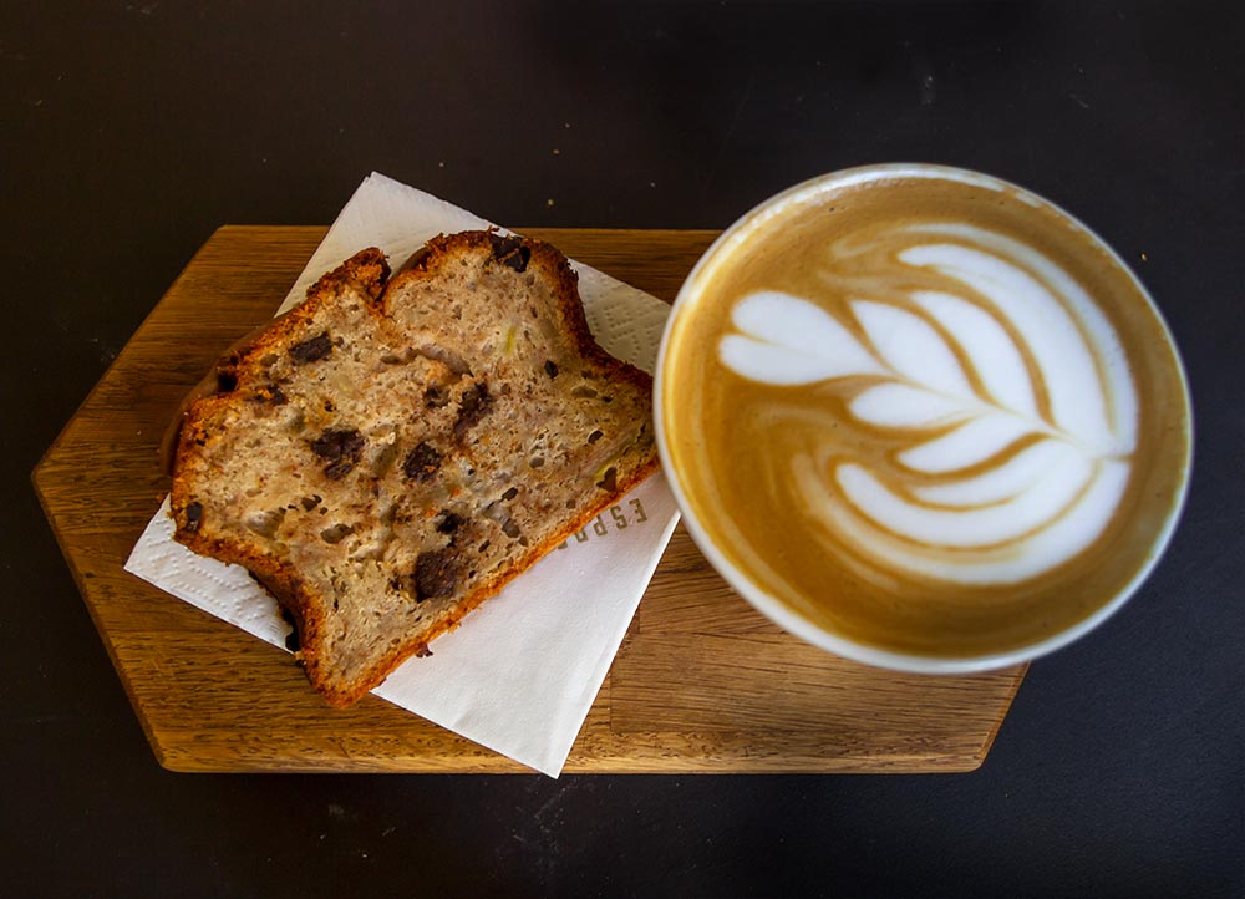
Question: width of the white paper napkin at (544, 607) in centimetres?
Answer: 13.1

Question: How wide is the white ceramic cup, for grasping purposes in centimetres?
Answer: 10.6

Question: What's the 3D distance the wooden serving board at (646, 696) to the white ceramic cup at (762, 593) in centimetres?
Answer: 7.2

Question: In the real world, how long is the wooden serving board in centimetres?
Answer: 24.8

Question: distance from camera to the white ceramic cup in centimetres?
Answer: 27.8

Question: the depth at the white paper napkin at (544, 607) in centimetres?
Answer: 32.9

